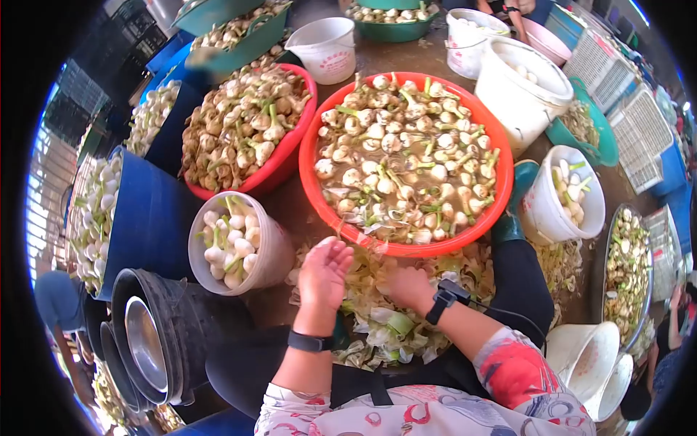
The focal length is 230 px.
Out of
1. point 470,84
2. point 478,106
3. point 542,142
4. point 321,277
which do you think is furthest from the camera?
point 470,84

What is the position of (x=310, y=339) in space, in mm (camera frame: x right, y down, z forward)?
(-75, 157, 260)

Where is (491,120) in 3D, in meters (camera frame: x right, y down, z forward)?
(0.381, -0.307, 0.560)

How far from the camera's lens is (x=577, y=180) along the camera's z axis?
468mm

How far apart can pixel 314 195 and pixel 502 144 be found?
549mm

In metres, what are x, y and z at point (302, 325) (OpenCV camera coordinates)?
(-0.087, 0.142, 0.271)

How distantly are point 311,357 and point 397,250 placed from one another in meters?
0.293

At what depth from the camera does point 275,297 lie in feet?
2.429

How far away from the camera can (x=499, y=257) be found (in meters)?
0.462

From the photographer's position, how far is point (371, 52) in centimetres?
99.3

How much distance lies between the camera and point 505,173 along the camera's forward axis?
1.741 ft

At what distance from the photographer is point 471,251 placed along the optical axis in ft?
1.824

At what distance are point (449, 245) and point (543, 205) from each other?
310mm

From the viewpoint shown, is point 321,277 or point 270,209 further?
point 270,209

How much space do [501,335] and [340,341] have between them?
40.7 centimetres

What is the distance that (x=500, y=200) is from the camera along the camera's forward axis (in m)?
0.499

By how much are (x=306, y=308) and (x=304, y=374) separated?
94 millimetres

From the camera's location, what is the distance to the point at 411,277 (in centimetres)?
43.3

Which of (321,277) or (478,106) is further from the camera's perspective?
(478,106)

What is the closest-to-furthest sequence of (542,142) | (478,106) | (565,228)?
(565,228)
(478,106)
(542,142)

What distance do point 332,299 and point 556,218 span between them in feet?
1.842

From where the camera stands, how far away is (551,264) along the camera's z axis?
58.9 centimetres
